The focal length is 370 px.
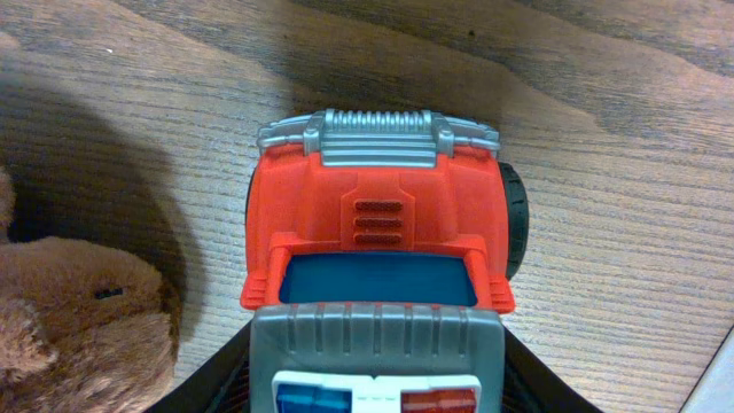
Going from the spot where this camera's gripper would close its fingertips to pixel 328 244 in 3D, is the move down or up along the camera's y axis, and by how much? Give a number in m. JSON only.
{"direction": "up", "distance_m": 0.026}

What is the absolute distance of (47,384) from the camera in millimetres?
82

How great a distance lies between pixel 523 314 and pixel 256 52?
123 mm

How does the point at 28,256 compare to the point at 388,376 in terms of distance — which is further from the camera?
the point at 28,256

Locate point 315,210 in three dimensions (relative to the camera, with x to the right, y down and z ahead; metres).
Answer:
(-0.011, 0.001, 0.075)

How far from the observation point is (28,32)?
0.322 feet

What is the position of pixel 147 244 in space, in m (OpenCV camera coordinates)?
(-0.075, 0.013, 0.125)

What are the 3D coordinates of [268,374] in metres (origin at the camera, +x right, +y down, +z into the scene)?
(-0.017, 0.028, 0.063)

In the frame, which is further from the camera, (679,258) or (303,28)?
(679,258)

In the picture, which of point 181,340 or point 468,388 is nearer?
point 468,388

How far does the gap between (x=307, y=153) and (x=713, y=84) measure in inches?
4.34

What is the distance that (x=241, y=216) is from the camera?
120 millimetres

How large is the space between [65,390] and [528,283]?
133 mm

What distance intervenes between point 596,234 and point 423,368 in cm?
8.9

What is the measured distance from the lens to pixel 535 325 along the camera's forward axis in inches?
5.35

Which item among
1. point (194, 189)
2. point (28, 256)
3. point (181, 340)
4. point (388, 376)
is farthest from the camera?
point (181, 340)

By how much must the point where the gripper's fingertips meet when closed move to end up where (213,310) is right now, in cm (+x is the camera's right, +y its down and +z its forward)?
(-5.6, 0.4, 4.1)

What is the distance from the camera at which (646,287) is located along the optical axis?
12.8 centimetres

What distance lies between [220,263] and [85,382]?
0.05 meters

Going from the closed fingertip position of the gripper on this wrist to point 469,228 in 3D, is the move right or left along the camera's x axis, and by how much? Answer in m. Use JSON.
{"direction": "right", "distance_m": 0.021}

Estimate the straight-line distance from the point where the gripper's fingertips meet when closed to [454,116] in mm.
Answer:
65

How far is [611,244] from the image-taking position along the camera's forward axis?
12.1 centimetres

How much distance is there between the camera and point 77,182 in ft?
0.38

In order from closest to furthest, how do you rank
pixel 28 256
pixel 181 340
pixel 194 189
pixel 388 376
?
pixel 388 376 < pixel 28 256 < pixel 194 189 < pixel 181 340

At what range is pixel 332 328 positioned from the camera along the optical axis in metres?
0.06

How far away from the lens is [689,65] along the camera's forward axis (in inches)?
3.86
